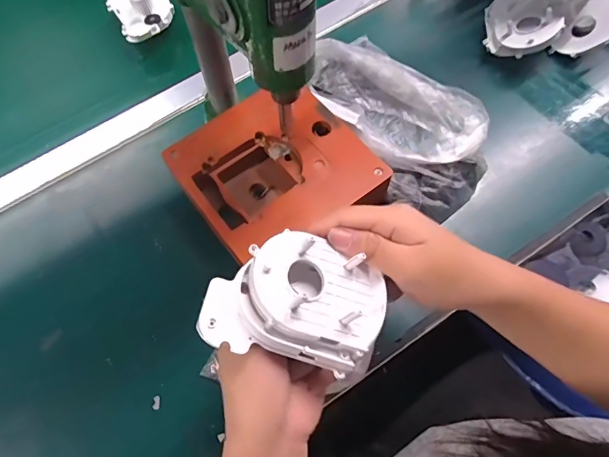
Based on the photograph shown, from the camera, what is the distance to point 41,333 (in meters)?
0.393

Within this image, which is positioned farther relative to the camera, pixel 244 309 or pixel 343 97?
pixel 343 97

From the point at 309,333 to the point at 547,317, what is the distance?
6.27 inches

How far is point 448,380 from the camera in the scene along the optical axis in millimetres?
427

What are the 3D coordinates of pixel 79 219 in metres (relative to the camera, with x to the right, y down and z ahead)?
(-0.238, -0.010, 0.430)

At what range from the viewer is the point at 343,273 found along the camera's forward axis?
269 millimetres

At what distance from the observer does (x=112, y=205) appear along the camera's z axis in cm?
43.8

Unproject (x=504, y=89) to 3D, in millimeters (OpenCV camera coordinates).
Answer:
(222, -156, 488)

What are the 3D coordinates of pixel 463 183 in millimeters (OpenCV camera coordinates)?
(153, -44, 421)

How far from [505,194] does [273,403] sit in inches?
12.89

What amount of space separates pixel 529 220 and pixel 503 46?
0.201 metres

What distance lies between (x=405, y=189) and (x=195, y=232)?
8.29 inches

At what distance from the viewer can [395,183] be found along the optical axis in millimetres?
408

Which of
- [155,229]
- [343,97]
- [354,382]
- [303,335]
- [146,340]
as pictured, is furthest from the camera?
[343,97]

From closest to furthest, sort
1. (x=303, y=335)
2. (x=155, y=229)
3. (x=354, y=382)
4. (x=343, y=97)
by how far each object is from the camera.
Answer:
(x=303, y=335), (x=354, y=382), (x=155, y=229), (x=343, y=97)

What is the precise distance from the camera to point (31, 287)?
1.343ft

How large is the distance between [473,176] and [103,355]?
392 millimetres

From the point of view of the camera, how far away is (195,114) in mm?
477

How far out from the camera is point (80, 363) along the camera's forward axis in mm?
378

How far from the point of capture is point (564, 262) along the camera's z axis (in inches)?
24.70

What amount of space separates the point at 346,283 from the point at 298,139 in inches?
6.53

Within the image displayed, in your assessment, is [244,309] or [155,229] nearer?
[244,309]

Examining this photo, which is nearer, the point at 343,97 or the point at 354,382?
the point at 354,382
